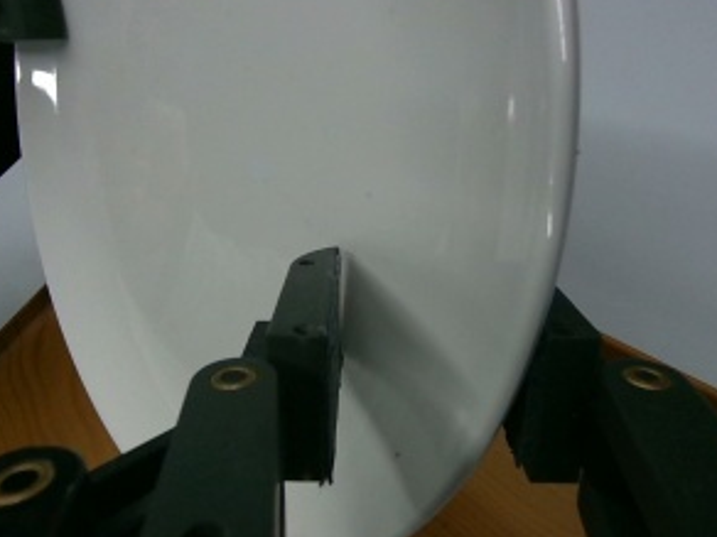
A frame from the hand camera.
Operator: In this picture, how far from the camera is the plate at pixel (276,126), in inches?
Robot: 4.7
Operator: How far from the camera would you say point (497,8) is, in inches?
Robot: 2.6
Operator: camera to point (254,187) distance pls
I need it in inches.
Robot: 5.3
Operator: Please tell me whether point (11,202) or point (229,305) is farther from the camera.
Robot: point (11,202)
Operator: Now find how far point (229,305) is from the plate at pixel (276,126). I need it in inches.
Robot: 2.3
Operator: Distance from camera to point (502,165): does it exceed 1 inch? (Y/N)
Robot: Y
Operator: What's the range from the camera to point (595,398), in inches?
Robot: 2.8
